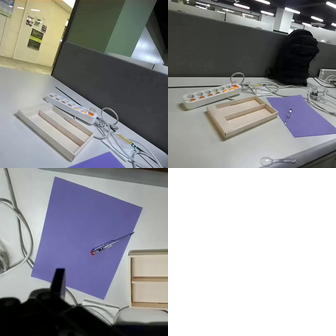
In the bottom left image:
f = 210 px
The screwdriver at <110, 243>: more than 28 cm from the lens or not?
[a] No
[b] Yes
b
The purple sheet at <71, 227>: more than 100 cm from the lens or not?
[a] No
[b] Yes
a
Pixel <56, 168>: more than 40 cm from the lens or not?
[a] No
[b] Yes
b
